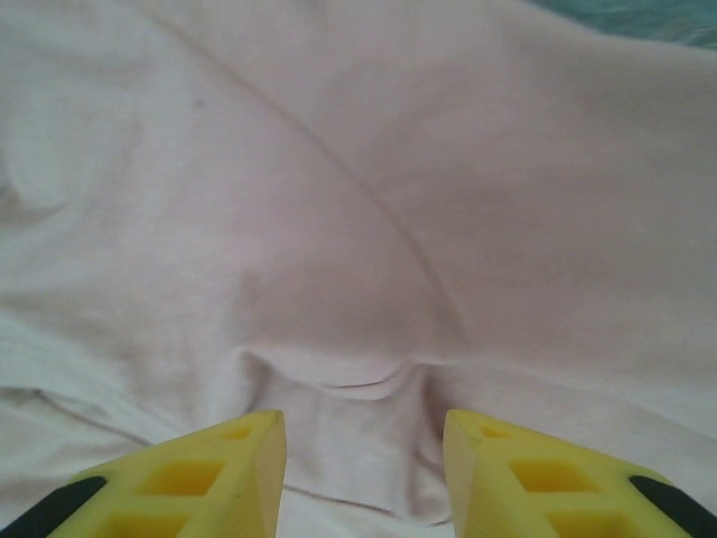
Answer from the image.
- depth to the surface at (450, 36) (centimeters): 13.5
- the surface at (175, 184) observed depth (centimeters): 16.9
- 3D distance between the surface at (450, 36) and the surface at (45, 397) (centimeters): 23.0
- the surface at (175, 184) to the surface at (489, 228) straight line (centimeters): 11.8
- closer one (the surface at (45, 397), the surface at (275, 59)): surface at (275, 59)
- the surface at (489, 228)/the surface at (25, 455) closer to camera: surface at (489, 228)
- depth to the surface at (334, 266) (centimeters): 15.6
